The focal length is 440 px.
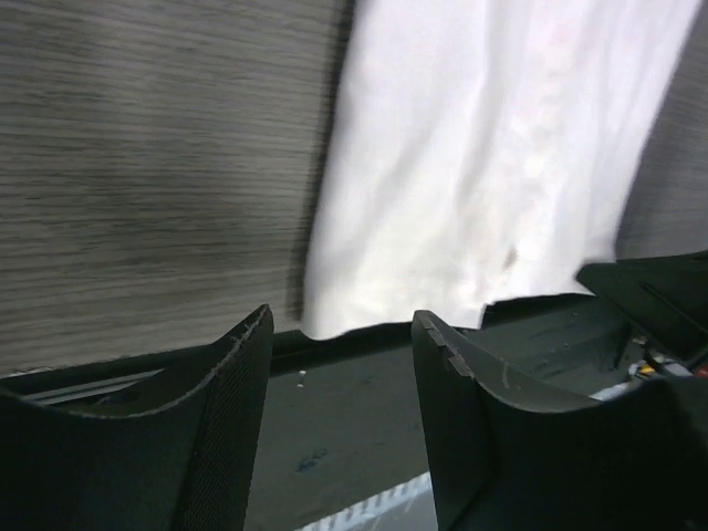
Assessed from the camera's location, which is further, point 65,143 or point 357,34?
point 357,34

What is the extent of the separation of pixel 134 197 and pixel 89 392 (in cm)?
7.1

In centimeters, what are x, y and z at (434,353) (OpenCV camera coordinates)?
(2.0, 2.2, 11.0)

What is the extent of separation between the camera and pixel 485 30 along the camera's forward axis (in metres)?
0.176

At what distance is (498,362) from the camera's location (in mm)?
98

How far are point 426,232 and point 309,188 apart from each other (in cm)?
5.7

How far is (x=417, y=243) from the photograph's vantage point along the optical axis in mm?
191

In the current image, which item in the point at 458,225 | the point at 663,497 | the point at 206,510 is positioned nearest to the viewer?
the point at 663,497

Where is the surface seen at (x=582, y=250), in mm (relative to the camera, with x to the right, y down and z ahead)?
(145, -11, 276)

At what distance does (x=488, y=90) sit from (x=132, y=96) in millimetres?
138

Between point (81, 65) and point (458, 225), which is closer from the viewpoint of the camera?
point (81, 65)

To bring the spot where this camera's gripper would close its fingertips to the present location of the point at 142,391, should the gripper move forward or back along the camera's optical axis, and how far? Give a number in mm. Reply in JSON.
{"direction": "back", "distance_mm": 70}

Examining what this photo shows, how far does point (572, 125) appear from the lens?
0.218 m

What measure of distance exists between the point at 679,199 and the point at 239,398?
388 millimetres

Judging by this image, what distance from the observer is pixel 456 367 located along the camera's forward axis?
9.2cm

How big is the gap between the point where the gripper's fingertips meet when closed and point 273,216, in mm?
47

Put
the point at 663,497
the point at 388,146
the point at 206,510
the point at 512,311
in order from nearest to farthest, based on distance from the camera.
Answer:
the point at 663,497, the point at 206,510, the point at 388,146, the point at 512,311

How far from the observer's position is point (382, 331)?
219 mm

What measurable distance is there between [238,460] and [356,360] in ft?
0.384

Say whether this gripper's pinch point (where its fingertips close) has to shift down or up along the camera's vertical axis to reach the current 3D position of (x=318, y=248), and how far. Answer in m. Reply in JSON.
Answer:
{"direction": "up", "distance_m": 0.026}

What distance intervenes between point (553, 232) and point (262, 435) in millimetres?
188

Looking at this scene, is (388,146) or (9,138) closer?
(9,138)

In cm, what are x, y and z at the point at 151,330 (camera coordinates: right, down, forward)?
(-7.2, 2.2, 15.2)

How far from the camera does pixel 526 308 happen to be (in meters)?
0.283

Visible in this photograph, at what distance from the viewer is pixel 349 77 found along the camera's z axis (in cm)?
15.1

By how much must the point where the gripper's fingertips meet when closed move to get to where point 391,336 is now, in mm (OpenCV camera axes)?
(22, 17, 74)

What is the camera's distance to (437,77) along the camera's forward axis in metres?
0.171
